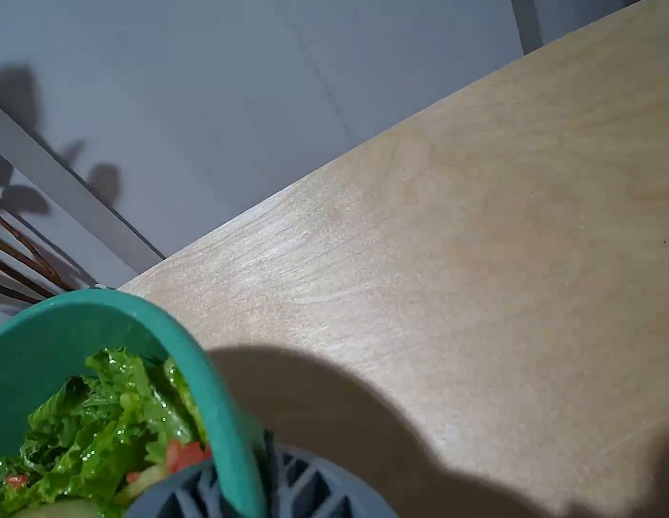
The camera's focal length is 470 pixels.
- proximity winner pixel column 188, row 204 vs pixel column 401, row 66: pixel column 401, row 66
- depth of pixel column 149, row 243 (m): 1.60
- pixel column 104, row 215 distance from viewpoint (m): 1.42
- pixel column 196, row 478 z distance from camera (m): 0.09
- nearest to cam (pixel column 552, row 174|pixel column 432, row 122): pixel column 552, row 174
